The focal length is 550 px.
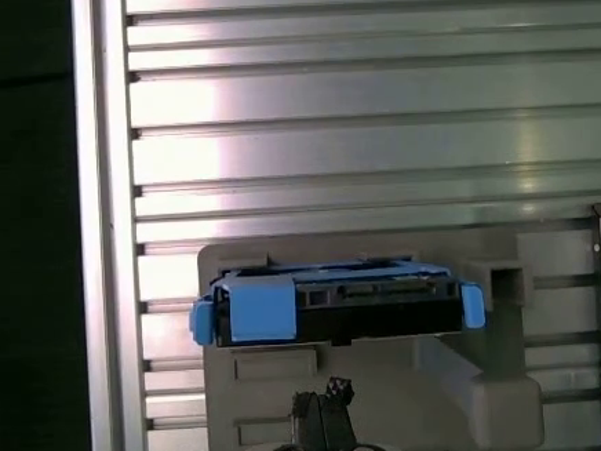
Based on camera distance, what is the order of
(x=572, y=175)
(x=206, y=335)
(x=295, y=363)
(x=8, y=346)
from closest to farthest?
(x=206, y=335) < (x=295, y=363) < (x=572, y=175) < (x=8, y=346)

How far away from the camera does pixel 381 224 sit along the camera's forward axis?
374 millimetres

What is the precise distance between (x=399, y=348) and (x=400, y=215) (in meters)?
0.088

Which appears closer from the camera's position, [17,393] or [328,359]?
[328,359]

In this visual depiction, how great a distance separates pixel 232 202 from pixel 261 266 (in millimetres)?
57

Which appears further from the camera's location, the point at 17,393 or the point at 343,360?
the point at 17,393

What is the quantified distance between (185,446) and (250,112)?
0.228 metres

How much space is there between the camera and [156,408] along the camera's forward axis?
1.206 feet

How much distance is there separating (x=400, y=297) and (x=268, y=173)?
6.77 inches

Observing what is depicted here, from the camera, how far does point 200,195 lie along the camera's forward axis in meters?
0.368

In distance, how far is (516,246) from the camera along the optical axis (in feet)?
1.228

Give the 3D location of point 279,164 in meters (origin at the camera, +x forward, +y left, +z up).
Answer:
(0.369, 0.015, 0.041)

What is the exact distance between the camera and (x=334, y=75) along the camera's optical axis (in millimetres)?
370

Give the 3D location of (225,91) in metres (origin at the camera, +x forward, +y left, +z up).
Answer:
(0.367, 0.051, 0.091)

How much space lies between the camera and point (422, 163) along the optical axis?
374 mm

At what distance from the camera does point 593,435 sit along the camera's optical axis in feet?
1.254

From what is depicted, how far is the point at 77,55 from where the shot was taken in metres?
0.361

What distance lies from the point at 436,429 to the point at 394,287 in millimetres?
191

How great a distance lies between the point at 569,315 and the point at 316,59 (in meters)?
0.247

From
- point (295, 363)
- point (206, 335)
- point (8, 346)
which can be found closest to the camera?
point (206, 335)

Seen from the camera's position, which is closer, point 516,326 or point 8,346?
point 516,326

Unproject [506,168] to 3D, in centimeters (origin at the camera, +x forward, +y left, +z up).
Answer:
(37.7, -14.2, 3.9)

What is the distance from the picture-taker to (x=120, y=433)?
371mm
